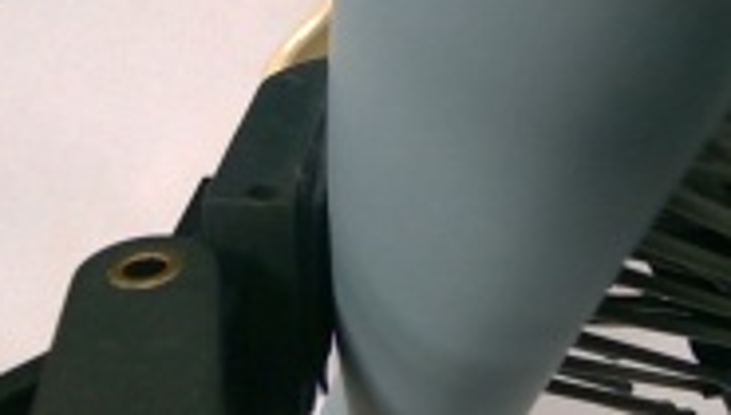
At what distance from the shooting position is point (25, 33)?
0.484 m

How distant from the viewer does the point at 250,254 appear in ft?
0.257

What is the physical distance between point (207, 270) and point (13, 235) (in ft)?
1.171

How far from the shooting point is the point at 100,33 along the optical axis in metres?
0.468

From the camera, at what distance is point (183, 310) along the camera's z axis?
0.069 metres

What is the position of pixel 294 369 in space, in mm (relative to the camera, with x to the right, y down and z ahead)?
(-6, 14, 80)

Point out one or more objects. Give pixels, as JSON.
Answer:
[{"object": "hairbrush", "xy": [582, 29]}]

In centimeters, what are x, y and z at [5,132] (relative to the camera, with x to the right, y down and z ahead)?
(-17.9, -3.9, 44.2)

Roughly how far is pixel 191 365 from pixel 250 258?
16 mm

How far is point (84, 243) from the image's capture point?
0.388 m

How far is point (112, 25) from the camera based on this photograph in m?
0.468

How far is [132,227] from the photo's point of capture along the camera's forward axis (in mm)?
385

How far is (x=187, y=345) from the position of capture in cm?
6.6

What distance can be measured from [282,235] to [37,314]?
0.324m
